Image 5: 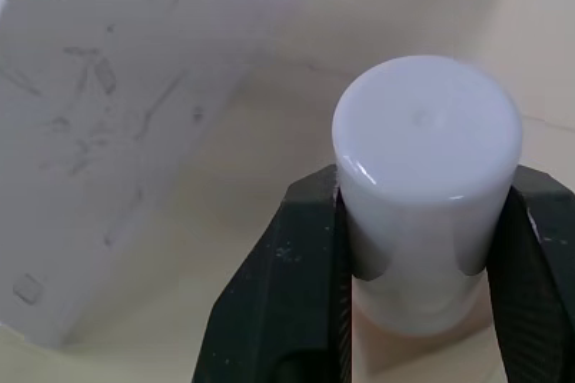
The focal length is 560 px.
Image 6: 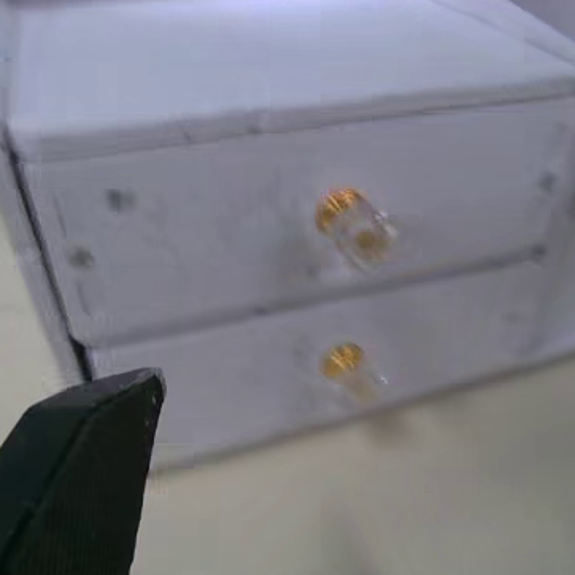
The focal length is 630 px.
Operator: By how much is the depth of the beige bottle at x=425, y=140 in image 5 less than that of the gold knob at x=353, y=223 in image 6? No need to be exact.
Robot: 10 centimeters
